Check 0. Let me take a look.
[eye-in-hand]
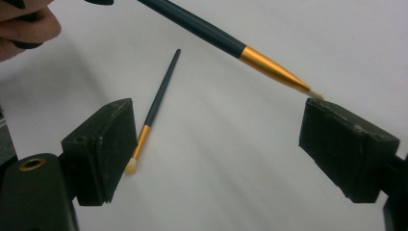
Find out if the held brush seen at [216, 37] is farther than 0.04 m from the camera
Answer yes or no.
Yes.
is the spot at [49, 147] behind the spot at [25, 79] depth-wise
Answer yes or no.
No.
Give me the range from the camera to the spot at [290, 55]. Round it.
0.25 m.
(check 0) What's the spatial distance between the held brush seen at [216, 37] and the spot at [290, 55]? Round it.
0.18 m.
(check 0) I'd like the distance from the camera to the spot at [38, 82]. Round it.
0.26 m.
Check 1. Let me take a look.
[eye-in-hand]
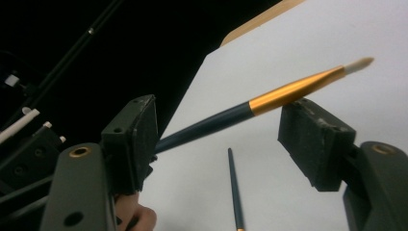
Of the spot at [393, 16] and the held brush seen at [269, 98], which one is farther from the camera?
The spot at [393, 16].
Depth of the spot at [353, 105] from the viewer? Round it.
0.19 m.
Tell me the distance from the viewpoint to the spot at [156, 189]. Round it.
0.39 m.
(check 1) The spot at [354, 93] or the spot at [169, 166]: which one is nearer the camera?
The spot at [354, 93].
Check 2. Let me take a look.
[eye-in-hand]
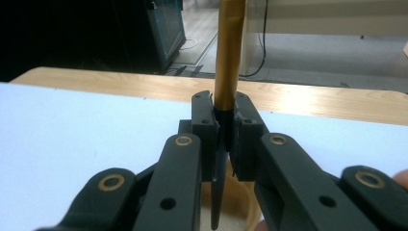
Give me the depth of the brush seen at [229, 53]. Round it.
0.08 m.
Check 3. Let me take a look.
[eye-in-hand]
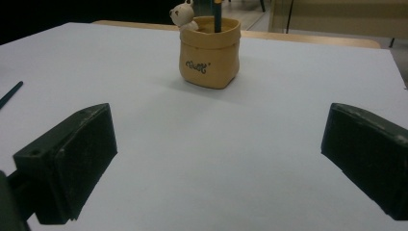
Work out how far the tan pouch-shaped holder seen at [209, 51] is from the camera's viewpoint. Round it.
0.25 m.
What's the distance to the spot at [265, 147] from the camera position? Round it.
0.20 m.
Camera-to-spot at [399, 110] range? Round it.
0.22 m.
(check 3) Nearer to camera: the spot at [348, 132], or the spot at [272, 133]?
The spot at [348, 132].
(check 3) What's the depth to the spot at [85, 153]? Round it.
0.07 m.
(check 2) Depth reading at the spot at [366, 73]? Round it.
1.48 m.
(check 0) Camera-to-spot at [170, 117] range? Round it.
0.22 m.
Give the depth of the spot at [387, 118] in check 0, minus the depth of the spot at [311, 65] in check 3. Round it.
-0.12 m.
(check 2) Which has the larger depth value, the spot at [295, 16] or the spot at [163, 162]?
The spot at [295, 16].
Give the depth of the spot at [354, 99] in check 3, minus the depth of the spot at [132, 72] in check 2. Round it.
-1.20 m.
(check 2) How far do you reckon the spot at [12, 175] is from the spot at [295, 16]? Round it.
1.43 m.
